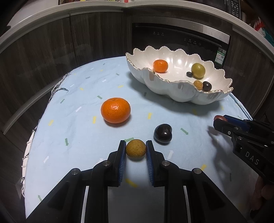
Query: Does the large orange near column 115, row 112 fit in 10 centimeters of space side to side? Return a boolean.
Result: True
Query: From where the camera stands, is the dark plum near column 163, row 133 or the blue cloth near column 82, row 120 closer?
Result: dark plum
Query: Straight-line distance, the dark plum near column 163, row 133 to the large orange near column 115, row 112 in centimeters? Number only.
Result: 7.2
Query: Give me the width of the dark plum near column 163, row 133, please. (in centimeters) Number only.
Result: 2.5
